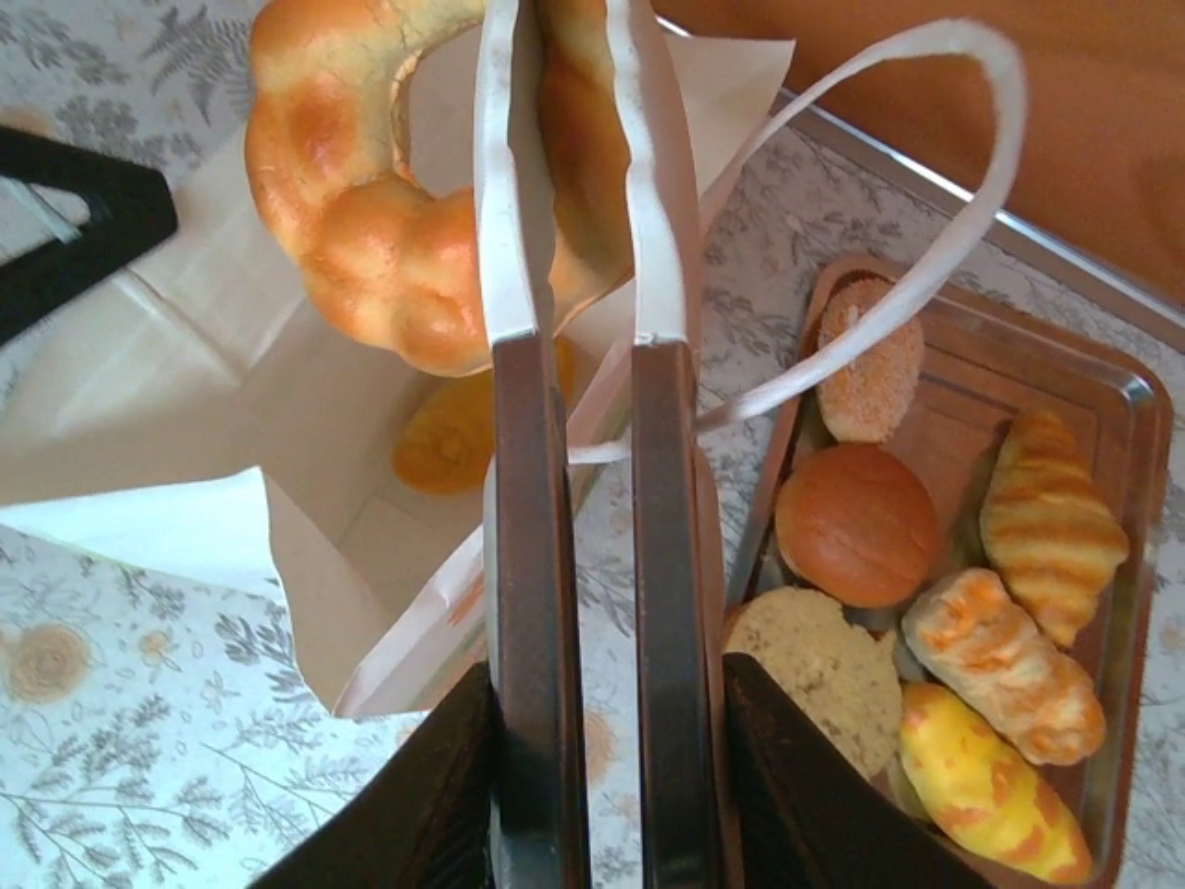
To shove the round bun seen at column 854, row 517 toward the middle of the image, which side of it do you press on, right or left?

Right

To retreat from the tray seen at column 997, row 362, should a gripper at the image's centre head right or left in the picture?

Left

Should the camera pan left to bring the tray seen at column 997, row 362 to the centre of the shot?

No

Suppose a toy car drives from the round bun straight to the photo's right side. Does it have to cross the middle of the photo?

No

